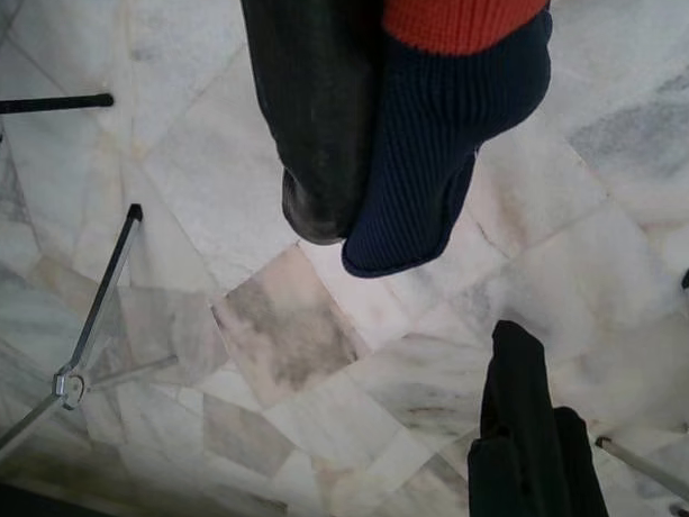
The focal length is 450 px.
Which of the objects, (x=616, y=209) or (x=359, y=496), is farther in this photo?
(x=359, y=496)

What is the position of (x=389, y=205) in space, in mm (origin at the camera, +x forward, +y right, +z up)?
(68, 7, 8)

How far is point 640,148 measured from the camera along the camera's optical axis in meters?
0.694

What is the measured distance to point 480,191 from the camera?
30.48 inches

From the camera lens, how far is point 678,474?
0.974m

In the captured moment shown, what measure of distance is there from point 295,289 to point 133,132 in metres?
0.437

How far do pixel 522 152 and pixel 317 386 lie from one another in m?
0.689

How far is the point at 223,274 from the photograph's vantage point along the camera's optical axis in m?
0.969

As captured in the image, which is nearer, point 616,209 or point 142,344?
point 616,209

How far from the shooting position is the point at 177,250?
961 mm

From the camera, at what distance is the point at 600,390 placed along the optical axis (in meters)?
0.911

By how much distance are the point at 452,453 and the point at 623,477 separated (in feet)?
1.270

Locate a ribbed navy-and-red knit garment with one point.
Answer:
[449,123]

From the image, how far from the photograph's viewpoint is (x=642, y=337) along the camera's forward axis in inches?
33.09

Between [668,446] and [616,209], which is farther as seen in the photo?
[668,446]

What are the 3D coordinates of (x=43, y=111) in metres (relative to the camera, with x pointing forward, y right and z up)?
(0.870, -0.585, 0.285)

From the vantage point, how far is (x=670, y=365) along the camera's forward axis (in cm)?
85.6

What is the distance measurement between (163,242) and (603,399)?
0.984 meters
